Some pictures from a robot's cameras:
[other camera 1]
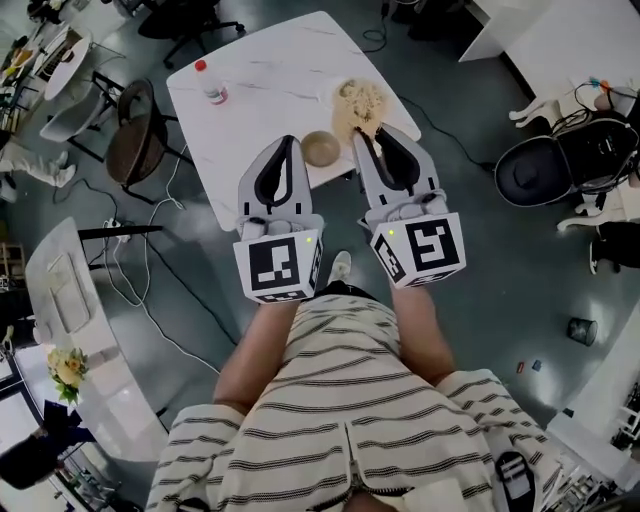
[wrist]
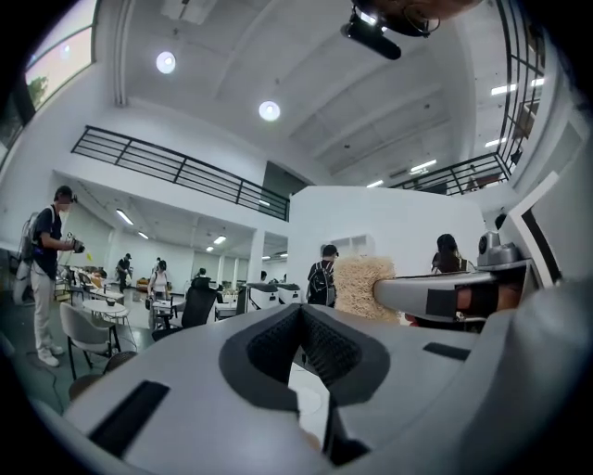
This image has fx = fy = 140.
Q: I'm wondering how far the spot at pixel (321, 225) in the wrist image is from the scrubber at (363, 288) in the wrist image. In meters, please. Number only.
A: 2.95
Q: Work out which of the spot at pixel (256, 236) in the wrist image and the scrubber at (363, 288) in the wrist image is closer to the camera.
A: scrubber at (363, 288) in the wrist image
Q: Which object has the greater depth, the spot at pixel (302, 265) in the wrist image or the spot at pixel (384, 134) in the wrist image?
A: spot at pixel (384, 134) in the wrist image
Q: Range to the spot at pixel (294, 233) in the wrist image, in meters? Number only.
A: 3.72
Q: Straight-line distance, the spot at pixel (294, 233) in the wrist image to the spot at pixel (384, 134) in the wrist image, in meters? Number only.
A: 5.00
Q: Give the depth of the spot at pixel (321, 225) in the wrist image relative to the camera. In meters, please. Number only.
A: 3.04
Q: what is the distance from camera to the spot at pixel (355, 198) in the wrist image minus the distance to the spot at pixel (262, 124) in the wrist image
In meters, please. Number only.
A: -1.33
